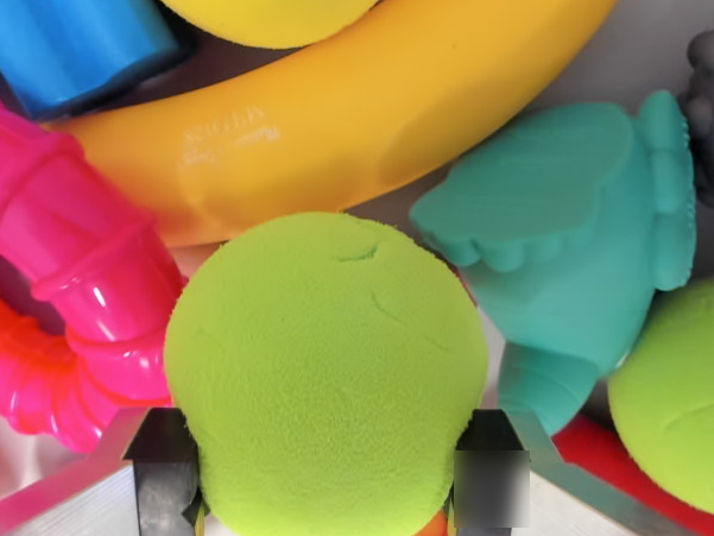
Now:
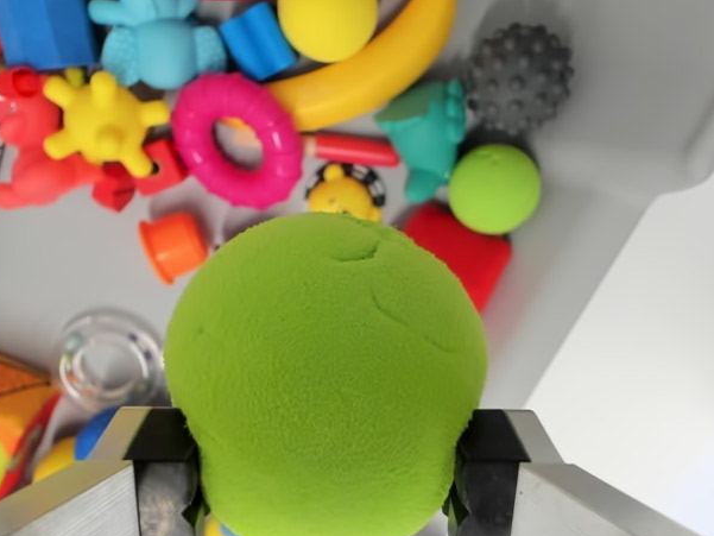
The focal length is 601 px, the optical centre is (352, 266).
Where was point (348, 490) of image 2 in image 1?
moved
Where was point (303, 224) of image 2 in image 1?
moved
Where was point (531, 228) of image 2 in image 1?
out of view
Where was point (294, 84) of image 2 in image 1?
[166, 120]
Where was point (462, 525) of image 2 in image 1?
on the gripper
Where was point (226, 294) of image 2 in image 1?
moved
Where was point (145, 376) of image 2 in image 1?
out of view
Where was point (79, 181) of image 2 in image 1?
out of view
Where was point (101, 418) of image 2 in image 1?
out of view
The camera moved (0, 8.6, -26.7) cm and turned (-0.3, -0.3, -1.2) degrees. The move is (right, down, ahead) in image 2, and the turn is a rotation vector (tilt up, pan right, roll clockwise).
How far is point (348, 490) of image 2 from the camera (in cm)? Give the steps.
Same point in image 1: it moved, so can't triangulate
Depth ≈ 9.5 cm
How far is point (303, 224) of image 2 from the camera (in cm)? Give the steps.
Same point in image 1: it moved, so can't triangulate
Depth ≈ 11.2 cm
